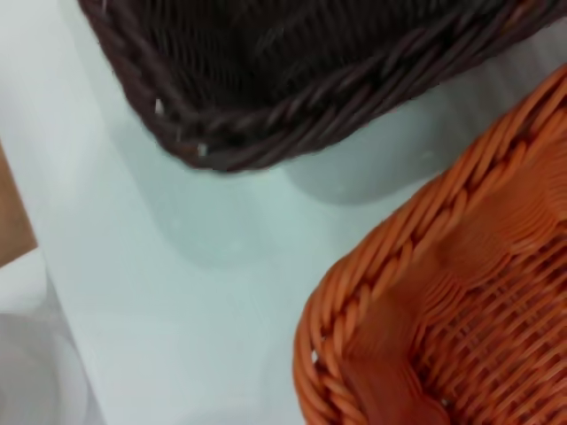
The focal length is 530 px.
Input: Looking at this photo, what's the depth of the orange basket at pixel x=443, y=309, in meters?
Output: 0.205
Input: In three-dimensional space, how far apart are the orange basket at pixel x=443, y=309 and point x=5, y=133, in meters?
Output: 0.225
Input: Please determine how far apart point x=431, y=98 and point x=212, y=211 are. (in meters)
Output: 0.111
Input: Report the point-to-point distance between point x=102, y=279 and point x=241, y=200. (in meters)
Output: 0.076
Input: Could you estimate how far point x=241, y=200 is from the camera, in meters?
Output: 0.249
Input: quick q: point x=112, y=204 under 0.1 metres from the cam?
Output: no
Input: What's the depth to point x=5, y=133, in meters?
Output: 0.272
